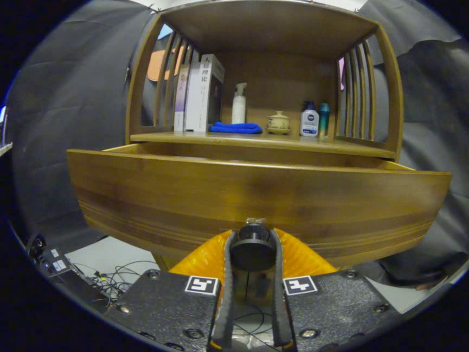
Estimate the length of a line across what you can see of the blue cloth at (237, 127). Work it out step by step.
Actual span ≈ 14.0 cm
Edge pixels: (211, 126), (261, 129)
Span in the image = √((261 - 211)² + (129 - 126)²) = 50 px
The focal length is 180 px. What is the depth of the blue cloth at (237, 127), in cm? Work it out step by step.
Depth = focal length × actual span / span in the image = 180 × 14.0 / 50 = 50.4 cm
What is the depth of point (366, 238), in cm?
14.8
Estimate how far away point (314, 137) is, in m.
0.545
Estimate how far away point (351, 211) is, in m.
0.142
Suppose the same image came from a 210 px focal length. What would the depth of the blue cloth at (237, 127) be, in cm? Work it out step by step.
Depth = focal length × actual span / span in the image = 210 × 14.0 / 50 = 58.8 cm
